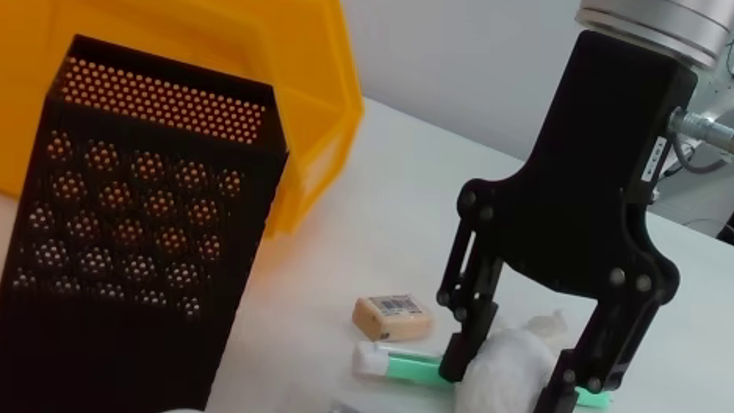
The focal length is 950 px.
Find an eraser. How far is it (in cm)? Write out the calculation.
Pixel: (392, 318)
Endpoints: (352, 318), (432, 318)
Size in pixels = 432 - 352 = 80 px
Physical size: about 3.6 cm
Depth = focal length * physical size / size in pixels = 950 * 3.6 / 80 = 42.8 cm
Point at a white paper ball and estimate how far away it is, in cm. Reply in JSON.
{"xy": [514, 401], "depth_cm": 36.3}
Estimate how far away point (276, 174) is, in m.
0.300
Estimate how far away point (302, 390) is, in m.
0.375
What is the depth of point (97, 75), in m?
0.343
